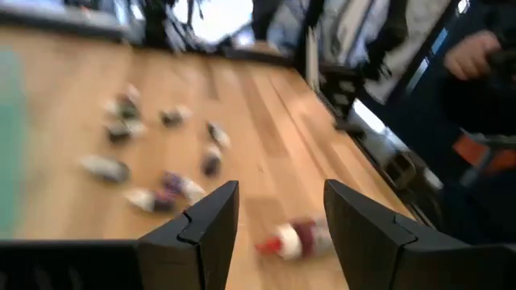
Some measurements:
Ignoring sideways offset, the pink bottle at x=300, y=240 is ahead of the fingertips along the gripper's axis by 4.2in.
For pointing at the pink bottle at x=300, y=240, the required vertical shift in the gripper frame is down.
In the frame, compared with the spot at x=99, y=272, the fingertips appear higher.
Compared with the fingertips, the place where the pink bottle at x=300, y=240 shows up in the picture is lower.
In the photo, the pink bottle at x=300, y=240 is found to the right of the gripper.
